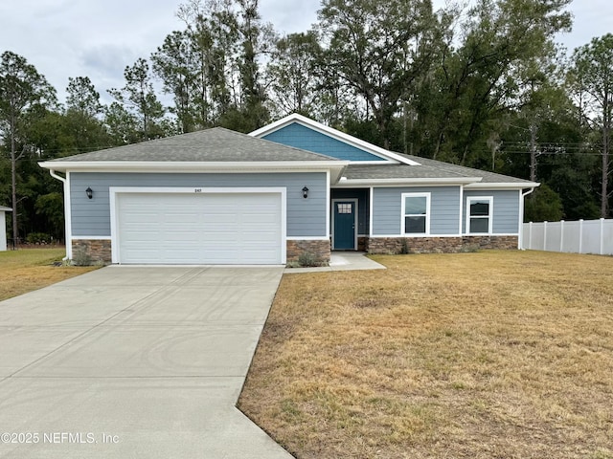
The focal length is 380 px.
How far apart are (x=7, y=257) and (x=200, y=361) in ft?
55.4

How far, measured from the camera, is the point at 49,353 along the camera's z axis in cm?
421

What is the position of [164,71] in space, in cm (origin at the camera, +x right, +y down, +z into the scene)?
(-1101, -1227, 2966)

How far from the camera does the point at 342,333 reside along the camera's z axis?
4.73 metres

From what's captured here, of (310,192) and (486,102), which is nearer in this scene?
(310,192)

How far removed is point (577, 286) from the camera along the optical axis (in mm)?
7281

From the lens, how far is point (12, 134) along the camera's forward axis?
27672 mm

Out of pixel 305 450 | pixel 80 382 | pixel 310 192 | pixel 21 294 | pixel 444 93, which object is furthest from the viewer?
pixel 444 93

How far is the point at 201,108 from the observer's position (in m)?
28.4

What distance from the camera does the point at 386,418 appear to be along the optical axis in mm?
2744

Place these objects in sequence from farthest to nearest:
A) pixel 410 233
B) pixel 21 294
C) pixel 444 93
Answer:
pixel 444 93, pixel 410 233, pixel 21 294

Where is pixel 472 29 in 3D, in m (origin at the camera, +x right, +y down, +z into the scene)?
(10.38, -12.53, 23.94)

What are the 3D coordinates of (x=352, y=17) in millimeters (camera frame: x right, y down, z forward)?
(3176, -14504, 26203)

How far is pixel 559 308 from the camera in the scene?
5.76 m

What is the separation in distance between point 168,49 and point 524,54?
24723mm

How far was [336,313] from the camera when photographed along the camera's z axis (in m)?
5.66

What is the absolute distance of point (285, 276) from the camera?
8898 mm

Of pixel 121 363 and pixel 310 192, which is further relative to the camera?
pixel 310 192

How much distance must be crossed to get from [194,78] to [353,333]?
29.1 metres

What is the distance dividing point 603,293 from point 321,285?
501 cm

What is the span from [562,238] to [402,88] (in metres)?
16.2

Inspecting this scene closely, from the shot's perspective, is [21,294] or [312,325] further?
[21,294]

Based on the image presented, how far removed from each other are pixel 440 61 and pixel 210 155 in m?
21.6
